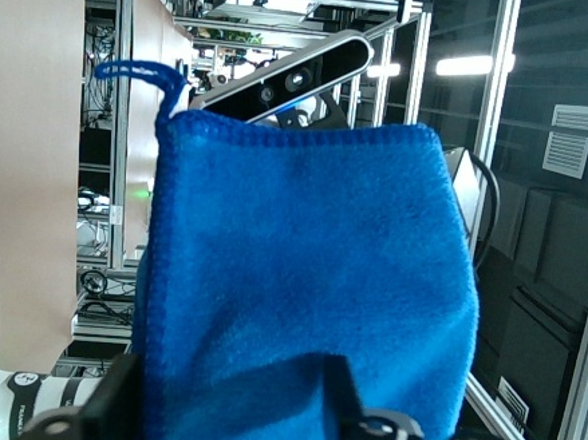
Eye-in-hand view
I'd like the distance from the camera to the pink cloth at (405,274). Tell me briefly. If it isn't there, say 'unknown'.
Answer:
unknown
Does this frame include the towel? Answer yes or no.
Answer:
Yes
